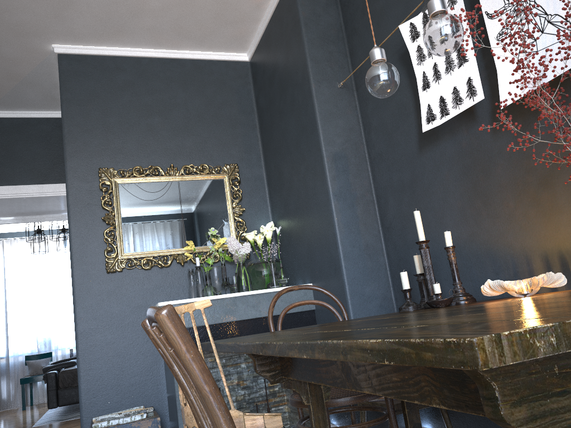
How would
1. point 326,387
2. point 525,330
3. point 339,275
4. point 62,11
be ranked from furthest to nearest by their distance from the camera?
point 62,11 > point 339,275 > point 326,387 > point 525,330

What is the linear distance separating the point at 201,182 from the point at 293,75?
1092mm

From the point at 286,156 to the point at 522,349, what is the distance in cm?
314

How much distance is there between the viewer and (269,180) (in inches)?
156

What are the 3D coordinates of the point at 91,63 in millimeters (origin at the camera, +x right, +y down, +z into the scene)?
(-1483, -1211, 3772)

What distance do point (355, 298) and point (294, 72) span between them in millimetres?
1559

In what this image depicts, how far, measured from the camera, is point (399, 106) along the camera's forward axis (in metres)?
2.71

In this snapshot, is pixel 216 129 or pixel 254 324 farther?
pixel 216 129

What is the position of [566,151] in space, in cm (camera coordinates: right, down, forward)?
(100, -25, 177)

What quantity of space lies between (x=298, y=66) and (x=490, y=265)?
5.94ft

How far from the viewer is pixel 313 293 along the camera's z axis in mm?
3271

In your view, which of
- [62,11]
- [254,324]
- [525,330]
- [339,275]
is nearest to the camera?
[525,330]

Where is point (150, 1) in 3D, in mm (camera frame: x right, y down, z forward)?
(-918, -1500, 3370)

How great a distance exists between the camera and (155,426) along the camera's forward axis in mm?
2803

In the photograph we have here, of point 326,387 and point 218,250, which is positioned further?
point 218,250

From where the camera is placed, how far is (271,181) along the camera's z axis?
390 centimetres

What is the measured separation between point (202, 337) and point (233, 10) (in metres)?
2.32

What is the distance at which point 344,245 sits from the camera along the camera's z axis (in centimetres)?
288

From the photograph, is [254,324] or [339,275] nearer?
[339,275]

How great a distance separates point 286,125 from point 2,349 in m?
7.07

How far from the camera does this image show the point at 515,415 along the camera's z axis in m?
0.66

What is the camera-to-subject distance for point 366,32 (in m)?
2.99

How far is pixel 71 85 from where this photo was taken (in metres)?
3.69
